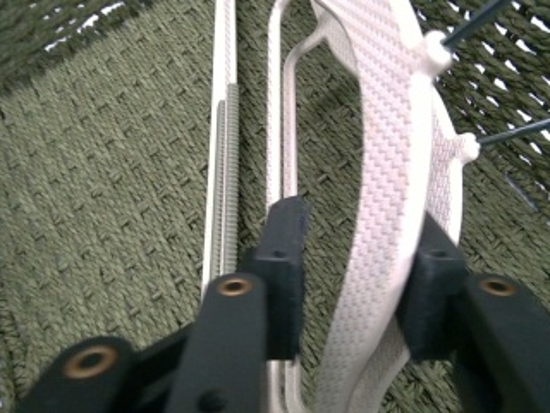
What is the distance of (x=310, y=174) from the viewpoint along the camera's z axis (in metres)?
0.19

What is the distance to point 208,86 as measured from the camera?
0.22m

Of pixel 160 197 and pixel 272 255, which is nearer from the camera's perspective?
pixel 272 255

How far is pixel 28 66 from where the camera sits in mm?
253

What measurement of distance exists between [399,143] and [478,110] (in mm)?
122

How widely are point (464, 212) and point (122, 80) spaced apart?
0.699 ft

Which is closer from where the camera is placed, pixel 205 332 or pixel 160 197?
pixel 205 332

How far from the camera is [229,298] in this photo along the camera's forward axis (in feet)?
0.23

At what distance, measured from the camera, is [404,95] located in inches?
2.72

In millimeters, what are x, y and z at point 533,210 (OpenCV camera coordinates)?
(119, 2, 161)

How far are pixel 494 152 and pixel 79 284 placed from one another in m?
0.22

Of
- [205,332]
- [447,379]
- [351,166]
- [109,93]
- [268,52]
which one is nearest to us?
[205,332]

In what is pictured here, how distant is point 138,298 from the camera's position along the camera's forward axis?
191 millimetres

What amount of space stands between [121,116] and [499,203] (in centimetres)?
21.4

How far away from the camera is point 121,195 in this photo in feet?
0.70

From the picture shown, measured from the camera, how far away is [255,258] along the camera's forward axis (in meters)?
0.08

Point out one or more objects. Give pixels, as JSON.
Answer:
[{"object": "white textured plastic hanger", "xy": [401, 172]}]

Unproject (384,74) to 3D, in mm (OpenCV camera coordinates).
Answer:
(22, -26, 72)
